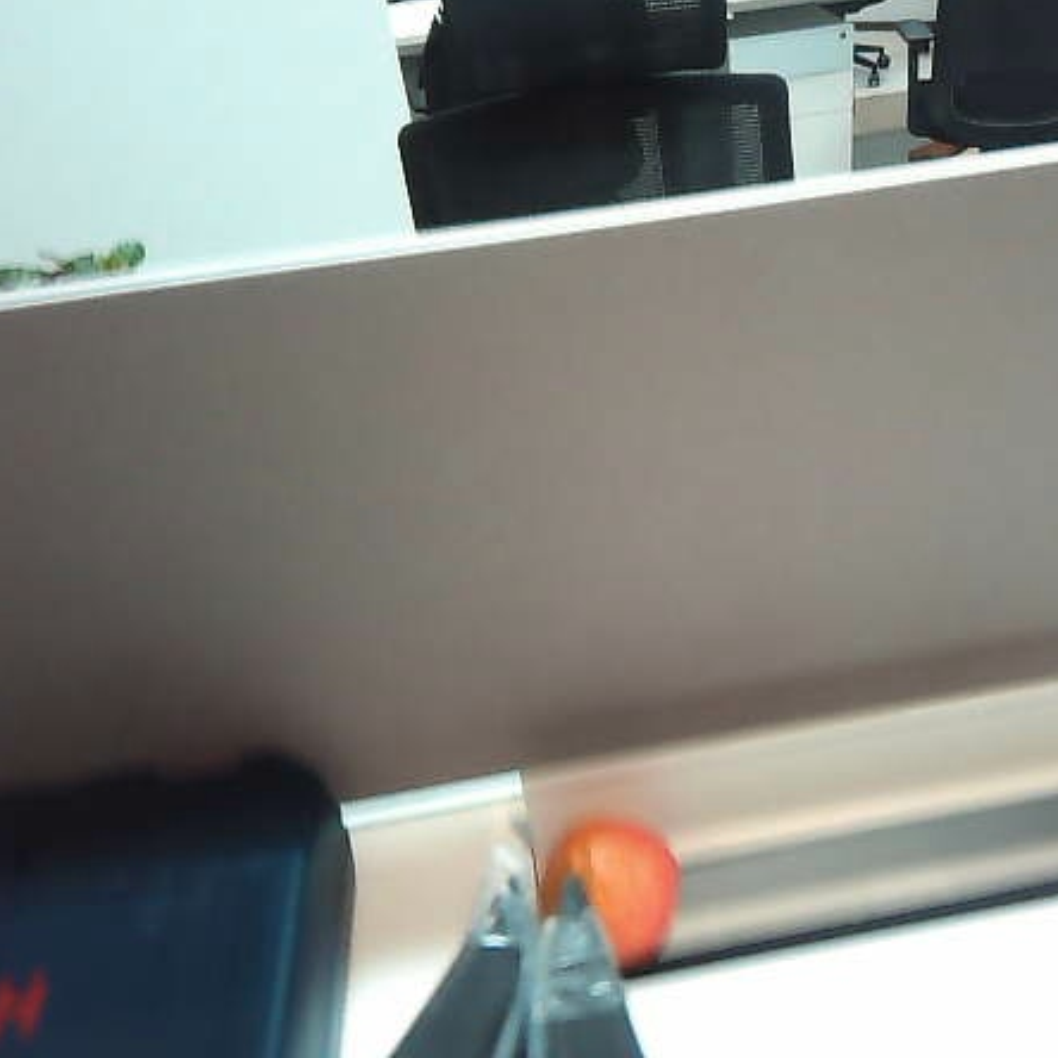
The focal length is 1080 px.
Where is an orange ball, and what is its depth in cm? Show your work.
Location: (623, 887)
Endpoints: (555, 839), (672, 921)
Apparent size = sqrt((672 - 555)^2 + (921 - 839)^2) = 143 px
True size ≈ 7.1 cm
Distance = focal length * true size / apparent size = 1080 * 7.1 / 143 = 53.6 cm
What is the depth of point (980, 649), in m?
0.623
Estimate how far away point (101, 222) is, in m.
1.625
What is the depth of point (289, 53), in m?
1.550
